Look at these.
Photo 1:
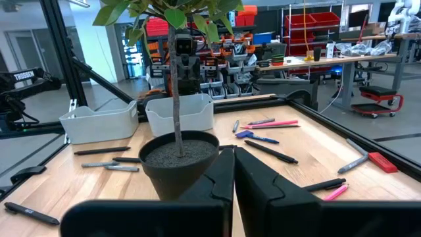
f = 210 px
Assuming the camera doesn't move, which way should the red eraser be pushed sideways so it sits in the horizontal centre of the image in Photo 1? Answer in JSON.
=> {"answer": "left"}
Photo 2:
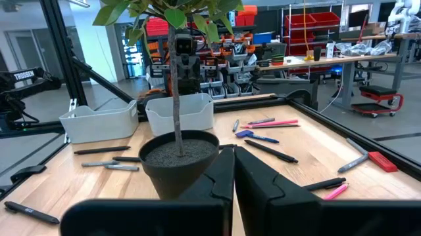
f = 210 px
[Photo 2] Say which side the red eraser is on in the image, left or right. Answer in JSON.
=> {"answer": "right"}
